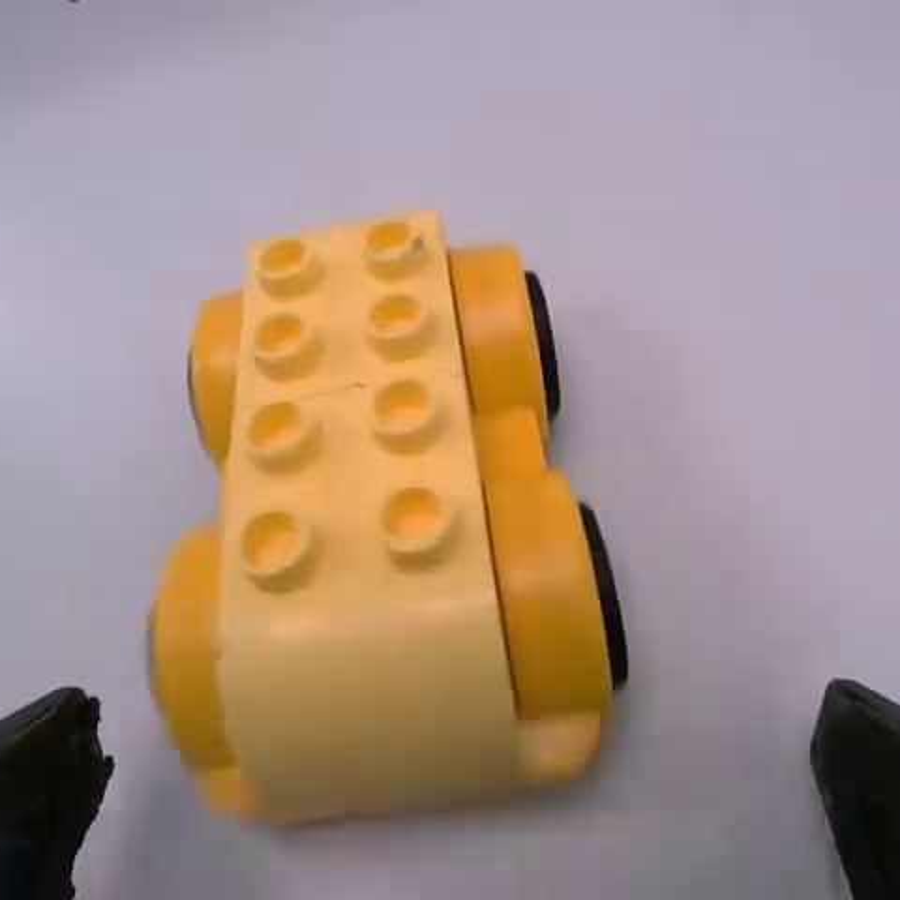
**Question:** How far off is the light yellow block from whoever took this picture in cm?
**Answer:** Depth: 8 centimeters.

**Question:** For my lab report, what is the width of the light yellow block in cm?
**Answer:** Close to 3 centimeters.

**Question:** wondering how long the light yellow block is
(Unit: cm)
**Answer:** That's around 8 centimeters.

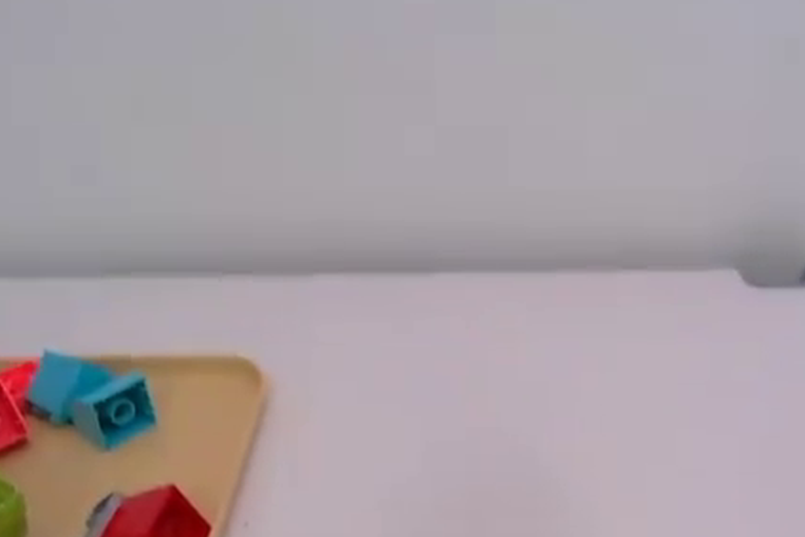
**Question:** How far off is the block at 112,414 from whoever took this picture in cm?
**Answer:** Depth: 38 centimeters.

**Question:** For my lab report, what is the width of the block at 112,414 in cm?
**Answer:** Close to 4 centimeters.

